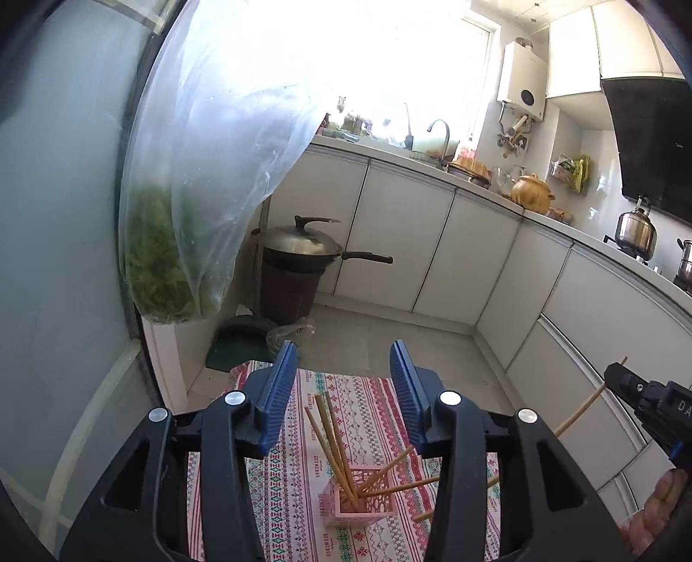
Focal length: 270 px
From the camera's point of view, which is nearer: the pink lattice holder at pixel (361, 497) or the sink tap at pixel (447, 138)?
The pink lattice holder.
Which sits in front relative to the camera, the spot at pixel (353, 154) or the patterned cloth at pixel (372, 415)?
The patterned cloth at pixel (372, 415).
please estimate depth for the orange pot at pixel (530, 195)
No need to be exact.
99 cm.
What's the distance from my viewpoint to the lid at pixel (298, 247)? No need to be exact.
86 cm.
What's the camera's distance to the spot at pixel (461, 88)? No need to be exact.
133 cm.
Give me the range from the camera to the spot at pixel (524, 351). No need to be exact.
92 cm.
